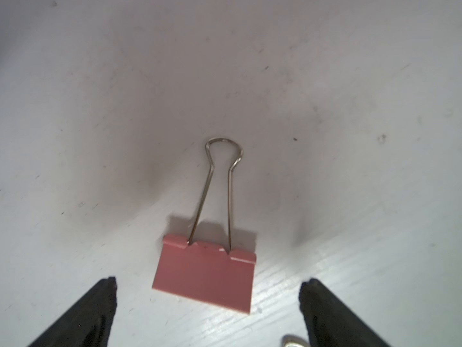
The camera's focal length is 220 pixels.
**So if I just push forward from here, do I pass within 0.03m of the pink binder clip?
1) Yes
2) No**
1

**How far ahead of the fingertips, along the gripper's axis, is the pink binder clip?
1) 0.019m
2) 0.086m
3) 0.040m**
1

